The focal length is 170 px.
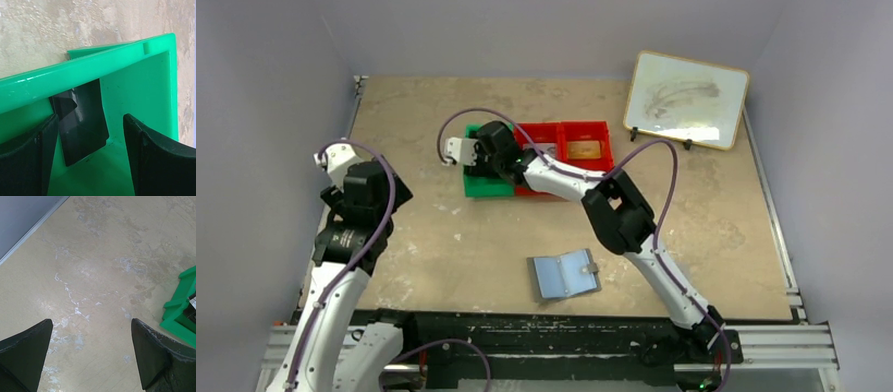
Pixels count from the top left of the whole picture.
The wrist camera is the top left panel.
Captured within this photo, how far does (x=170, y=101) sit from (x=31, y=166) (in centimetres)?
10.4

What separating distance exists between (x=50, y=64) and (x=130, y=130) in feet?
0.279

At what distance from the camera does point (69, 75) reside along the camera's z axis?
7.6cm

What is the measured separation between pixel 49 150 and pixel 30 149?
3.6cm

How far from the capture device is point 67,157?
6.36 inches

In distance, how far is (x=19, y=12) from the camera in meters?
0.125

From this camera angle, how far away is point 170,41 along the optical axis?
114 mm

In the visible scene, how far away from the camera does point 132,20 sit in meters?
0.208

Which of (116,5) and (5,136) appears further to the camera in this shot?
(116,5)

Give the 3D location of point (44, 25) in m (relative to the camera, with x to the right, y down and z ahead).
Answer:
(-0.043, -0.058, 0.138)

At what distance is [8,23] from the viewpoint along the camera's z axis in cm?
12.0

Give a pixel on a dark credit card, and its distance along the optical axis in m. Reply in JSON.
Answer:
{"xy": [82, 123], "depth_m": 0.166}

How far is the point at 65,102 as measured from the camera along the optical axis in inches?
5.90

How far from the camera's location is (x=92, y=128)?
17.5cm

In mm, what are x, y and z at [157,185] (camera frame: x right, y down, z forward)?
(25, 37, 74)

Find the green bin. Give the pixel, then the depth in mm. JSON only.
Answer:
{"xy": [155, 87], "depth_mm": 134}

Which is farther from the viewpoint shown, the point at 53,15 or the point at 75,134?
the point at 75,134

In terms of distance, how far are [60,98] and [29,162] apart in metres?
0.072

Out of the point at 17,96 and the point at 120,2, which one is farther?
the point at 120,2
